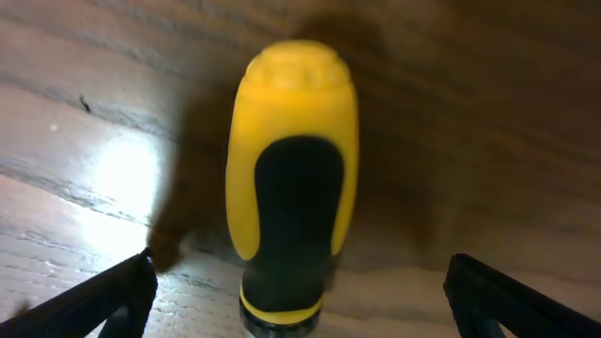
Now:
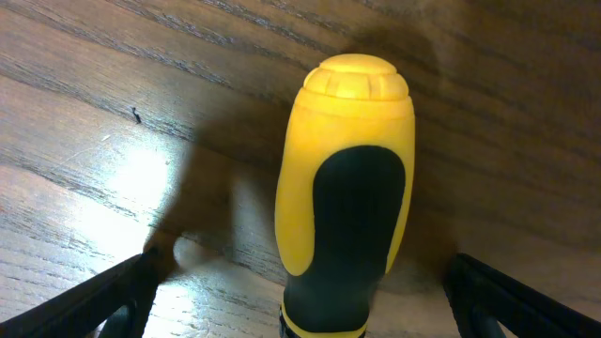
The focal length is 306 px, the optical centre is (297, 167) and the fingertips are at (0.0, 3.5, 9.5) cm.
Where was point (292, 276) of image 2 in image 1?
[245, 261]
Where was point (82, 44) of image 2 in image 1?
[18, 29]
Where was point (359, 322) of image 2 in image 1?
[311, 300]
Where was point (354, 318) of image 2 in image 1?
[306, 297]
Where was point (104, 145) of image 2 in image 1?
[53, 136]
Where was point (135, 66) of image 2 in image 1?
[77, 52]
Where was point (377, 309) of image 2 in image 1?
[337, 286]
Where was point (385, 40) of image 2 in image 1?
[333, 25]
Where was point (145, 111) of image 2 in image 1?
[93, 99]
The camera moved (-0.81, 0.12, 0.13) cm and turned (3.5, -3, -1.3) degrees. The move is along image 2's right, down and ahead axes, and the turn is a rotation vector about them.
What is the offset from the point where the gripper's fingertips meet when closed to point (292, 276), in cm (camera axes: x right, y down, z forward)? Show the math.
In image 1: (245, 261)
Lens distortion: small
Without the rotation = (245, 261) rotated by (-3.5, 3, 1.3) degrees = (258, 280)
Disparity in x = 258 - 292 = -34 px
Pixels from centre = 258 - 297 = -39 px
Depth = (focal length · move right - pixels from centre · move ahead) / disparity = (306 · (-0.81) - (-39) · 0.13) / (-34) = (-247.86 - (-5.07)) / (-34) = -242.79 / (-34) = 7.1 cm
Right of the camera = (x - centre x) · depth / focal length = (292 - 297) · 7.1 / 306 = -0.1 cm
Down from the camera = (y - centre y) · depth / focal length = (276 - 167) · 7.1 / 306 = 2.5 cm
From the fingertips = (right, down, depth) - fingertips = (-0.1, 2.5, 7.1) - (0.0, 3.5, 9.5) = (-0.1, -1.0, -2.4) cm
If I closed now, would that point be between the fingertips? no
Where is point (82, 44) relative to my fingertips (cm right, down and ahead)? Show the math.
In image 1: (18, 29)
Lens distortion: small
Without the rotation = (18, 29) rotated by (-3.5, 3, 1.3) degrees = (55, 51)
Disparity in x = 55 - 82 = -27 px
Pixels from centre = 55 - 297 = -242 px
Depth = (focal length · move right - pixels from centre · move ahead) / disparity = (306 · (-0.81) - (-242) · 0.13) / (-27) = (-247.86 - (-31.46)) / (-27) = -216.4 / (-27) = 8.0 cm
Right of the camera = (x - centre x) · depth / focal length = (82 - 297) · 8.0 / 306 = -5.6 cm
Down from the camera = (y - centre y) · depth / focal length = (44 - 167) · 8.0 / 306 = -3.2 cm
From the fingertips = (right, down, depth) - fingertips = (-5.6, -3.2, 8.0) - (0.0, 3.5, 9.5) = (-5.6, -6.7, -1.5) cm
If I closed now, would that point be between the fingertips? no
